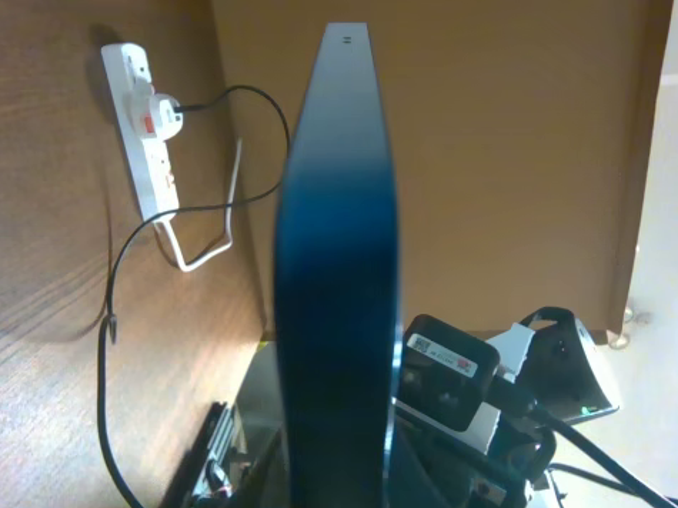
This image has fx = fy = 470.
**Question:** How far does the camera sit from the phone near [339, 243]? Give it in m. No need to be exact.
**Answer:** 0.06

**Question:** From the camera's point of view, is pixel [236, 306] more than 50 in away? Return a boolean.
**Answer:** false

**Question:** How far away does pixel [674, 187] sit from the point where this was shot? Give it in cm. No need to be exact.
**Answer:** 234

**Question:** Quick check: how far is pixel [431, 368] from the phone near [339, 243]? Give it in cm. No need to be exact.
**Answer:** 16

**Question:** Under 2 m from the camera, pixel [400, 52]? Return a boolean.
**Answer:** true

